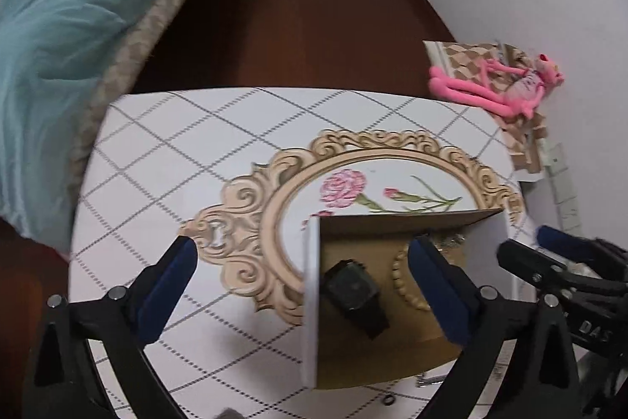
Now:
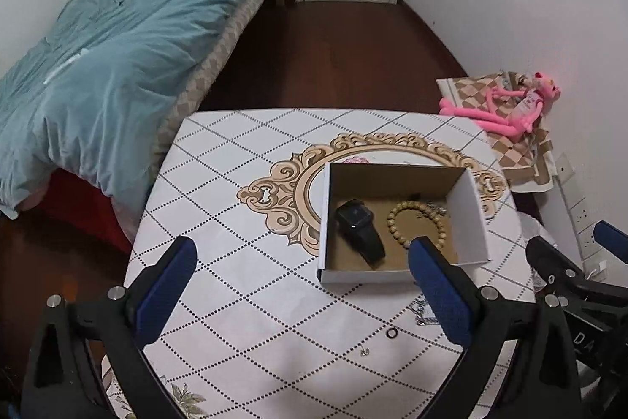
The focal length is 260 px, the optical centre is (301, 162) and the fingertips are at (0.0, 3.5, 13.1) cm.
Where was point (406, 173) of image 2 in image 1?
[427, 216]
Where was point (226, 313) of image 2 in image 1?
[191, 391]
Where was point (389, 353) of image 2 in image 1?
out of view
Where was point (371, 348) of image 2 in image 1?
[366, 418]
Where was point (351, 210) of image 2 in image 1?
[349, 282]
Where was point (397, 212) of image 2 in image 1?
[405, 256]
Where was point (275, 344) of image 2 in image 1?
out of view
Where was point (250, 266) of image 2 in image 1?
[210, 338]
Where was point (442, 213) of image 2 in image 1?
[461, 241]
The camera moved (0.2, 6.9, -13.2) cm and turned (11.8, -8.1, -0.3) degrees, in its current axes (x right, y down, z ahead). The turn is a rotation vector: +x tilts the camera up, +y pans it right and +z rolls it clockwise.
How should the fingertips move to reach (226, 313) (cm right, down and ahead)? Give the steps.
In image 1: (191, 391)
Lens distortion: too large to triangulate
Estimated depth ~ 25.2 cm
Right of the camera ~ -8.6 cm
Down from the camera ~ 17.3 cm
Offset = (right, down, depth) - fingertips = (-8.6, 17.3, 25.2) - (0.0, 3.5, 13.1) = (-8.6, 13.8, 12.1) cm
Between the fingers? no
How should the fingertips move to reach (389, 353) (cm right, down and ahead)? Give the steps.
In image 1: out of view, so can't triangulate
Estimated depth ~ 21.4 cm
Right of the camera ~ 9.7 cm
Down from the camera ~ 20.9 cm
Offset = (right, down, depth) - fingertips = (9.7, 20.9, 21.4) - (0.0, 3.5, 13.1) = (9.7, 17.4, 8.3) cm
Between the fingers? no
